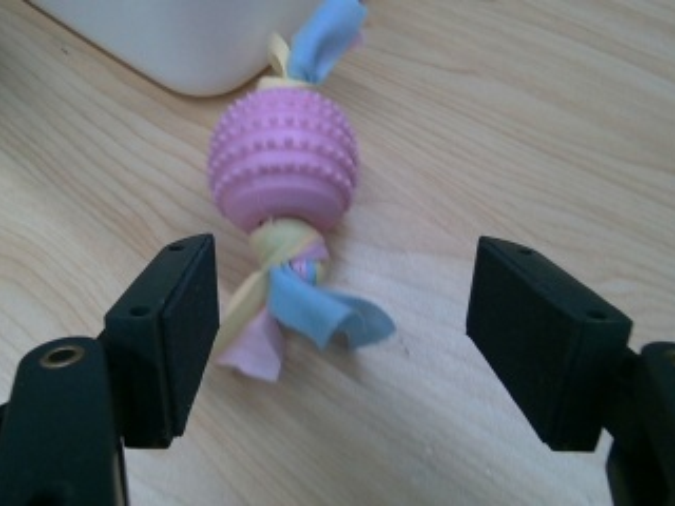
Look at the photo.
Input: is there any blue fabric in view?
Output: yes, there are blue fabric strips in view.
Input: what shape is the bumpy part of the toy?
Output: round, like a ball
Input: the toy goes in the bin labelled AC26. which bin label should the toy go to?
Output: it should go to the bin labelled AC26.
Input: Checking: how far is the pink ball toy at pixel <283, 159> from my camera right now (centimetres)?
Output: 14 cm.
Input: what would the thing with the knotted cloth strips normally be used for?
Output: it looks like a pet toy, normally used for chewing and tugging.
